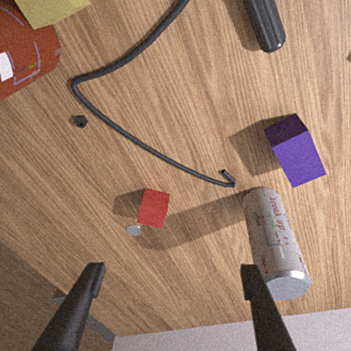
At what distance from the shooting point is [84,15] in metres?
0.242

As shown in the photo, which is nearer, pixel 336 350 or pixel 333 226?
pixel 333 226

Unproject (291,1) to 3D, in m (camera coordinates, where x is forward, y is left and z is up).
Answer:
(0.220, -0.102, 0.154)

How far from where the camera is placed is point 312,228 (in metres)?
0.386

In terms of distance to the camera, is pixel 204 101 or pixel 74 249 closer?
pixel 204 101

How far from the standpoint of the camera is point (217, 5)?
227 mm

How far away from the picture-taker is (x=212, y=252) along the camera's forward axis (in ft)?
1.445

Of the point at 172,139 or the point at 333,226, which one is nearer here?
the point at 172,139

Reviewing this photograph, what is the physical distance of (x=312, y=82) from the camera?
25.8 centimetres

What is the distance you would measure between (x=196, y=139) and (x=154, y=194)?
0.101 metres

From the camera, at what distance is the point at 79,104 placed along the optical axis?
11.66 inches

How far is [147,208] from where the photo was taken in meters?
0.338

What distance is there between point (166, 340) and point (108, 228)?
15.20 inches

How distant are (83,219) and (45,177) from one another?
3.49 inches

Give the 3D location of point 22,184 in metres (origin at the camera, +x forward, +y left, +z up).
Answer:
(0.378, 0.219, -0.014)

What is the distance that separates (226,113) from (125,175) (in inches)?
6.20

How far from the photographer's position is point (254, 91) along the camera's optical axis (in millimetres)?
270
